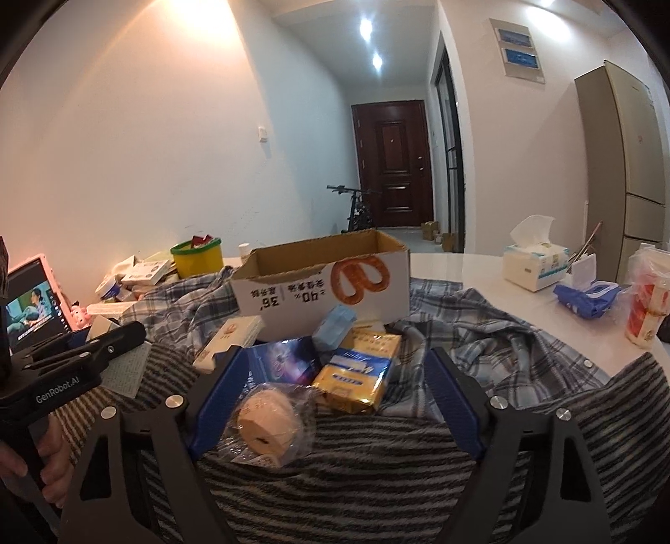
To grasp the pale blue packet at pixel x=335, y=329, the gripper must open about 1.0 inches.
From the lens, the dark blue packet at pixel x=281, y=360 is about 8.6 inches away.
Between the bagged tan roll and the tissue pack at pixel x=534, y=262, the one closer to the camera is the bagged tan roll.
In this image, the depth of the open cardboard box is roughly 11.5 inches.
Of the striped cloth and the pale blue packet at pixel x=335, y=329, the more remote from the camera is the pale blue packet.
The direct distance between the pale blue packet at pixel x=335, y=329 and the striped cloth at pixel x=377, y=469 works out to 4.9 inches.
